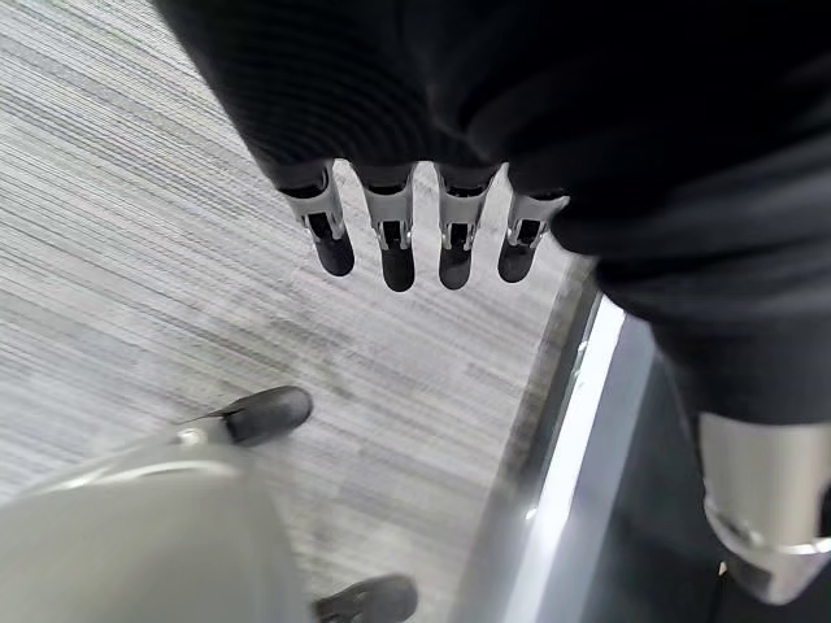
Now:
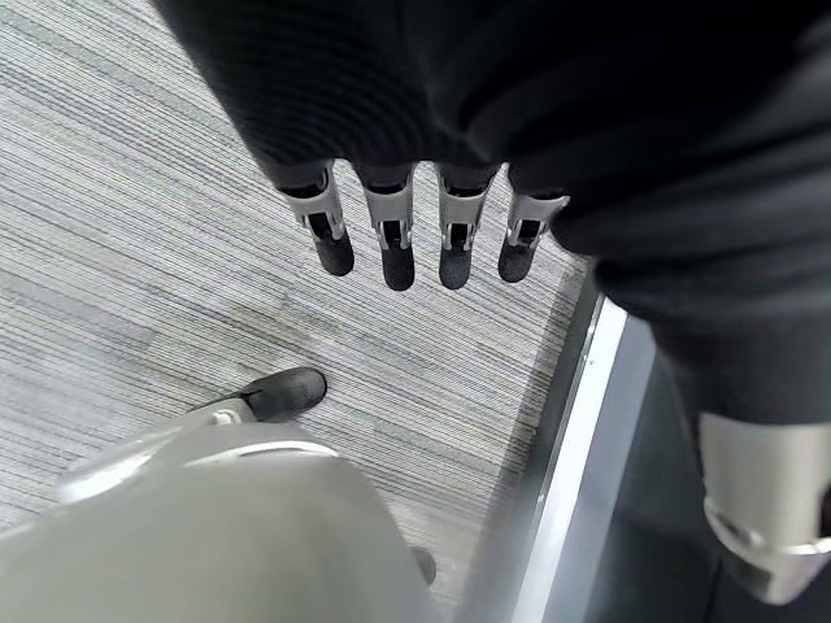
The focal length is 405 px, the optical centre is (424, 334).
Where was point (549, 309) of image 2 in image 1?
[543, 329]
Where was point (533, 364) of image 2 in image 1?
[525, 384]
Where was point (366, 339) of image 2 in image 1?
[355, 358]
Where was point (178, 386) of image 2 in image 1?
[162, 404]
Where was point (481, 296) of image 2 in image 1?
[472, 316]
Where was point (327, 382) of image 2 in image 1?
[313, 401]
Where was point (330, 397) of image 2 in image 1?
[315, 417]
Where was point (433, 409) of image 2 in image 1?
[422, 430]
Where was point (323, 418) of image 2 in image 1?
[308, 439]
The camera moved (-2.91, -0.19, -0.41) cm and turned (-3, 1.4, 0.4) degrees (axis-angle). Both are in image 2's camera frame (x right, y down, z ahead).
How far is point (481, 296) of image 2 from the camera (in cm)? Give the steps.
In image 1: (472, 316)
Lens distortion: small
Without the rotation = (472, 316) rotated by (3, -1.4, -0.4) degrees = (462, 294)
Shift in x = 462 - 481 = -19 px
Pixels from centre = 462 - 424 = 38 px
Depth = (focal length * move right - pixels from centre * move ahead) / shift = (405 * (-2.91) - 38 * (-0.41)) / (-19) = (-1178.55 - (-15.58)) / (-19) = -1162.97 / (-19) = 61.2 cm
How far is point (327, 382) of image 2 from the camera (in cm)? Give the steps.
In image 1: (313, 401)
Lens distortion: small
Without the rotation = (313, 401) rotated by (3, -1.4, -0.4) degrees = (304, 381)
Shift in x = 304 - 327 = -23 px
Pixels from centre = 304 - 424 = -120 px
Depth = (focal length * move right - pixels from centre * move ahead) / shift = (405 * (-2.91) - (-120) * (-0.41)) / (-23) = (-1178.55 - 49.2) / (-23) = -1227.75 / (-23) = 53.4 cm
